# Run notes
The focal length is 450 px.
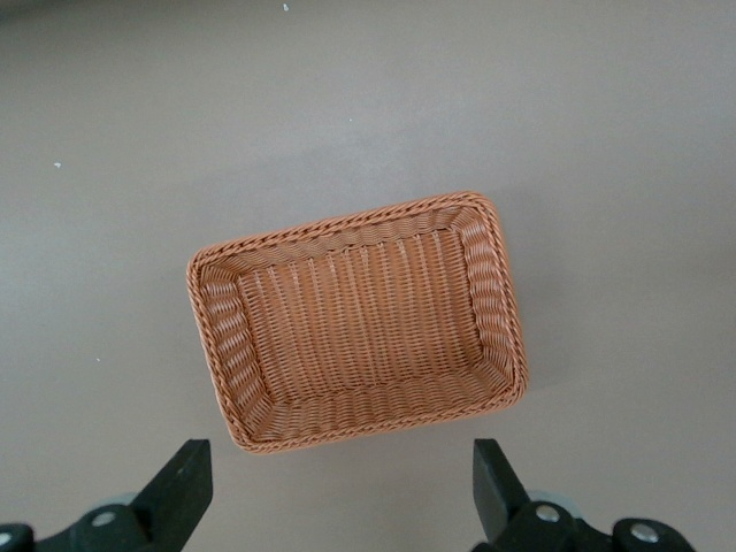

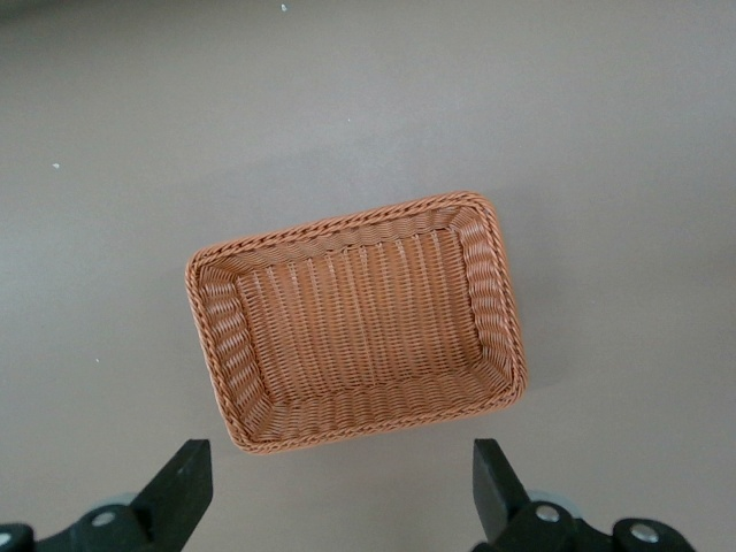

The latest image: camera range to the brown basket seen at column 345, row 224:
472 millimeters.
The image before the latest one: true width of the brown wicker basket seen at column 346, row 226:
240 millimeters.
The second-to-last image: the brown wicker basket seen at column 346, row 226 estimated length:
341 millimeters.
